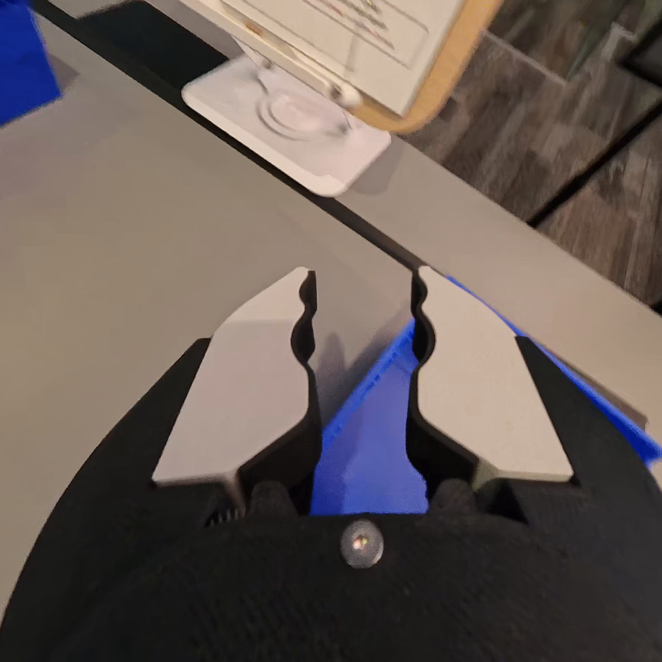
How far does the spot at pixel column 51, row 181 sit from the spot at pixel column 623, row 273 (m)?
About 1.898 m.

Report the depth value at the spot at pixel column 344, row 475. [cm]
About 31.6 cm.

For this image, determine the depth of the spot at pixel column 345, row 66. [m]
About 0.274 m.

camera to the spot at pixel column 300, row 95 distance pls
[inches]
About 17.5 in.

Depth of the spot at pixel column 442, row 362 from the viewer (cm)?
About 8.6 cm.

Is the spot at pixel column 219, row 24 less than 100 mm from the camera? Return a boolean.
False

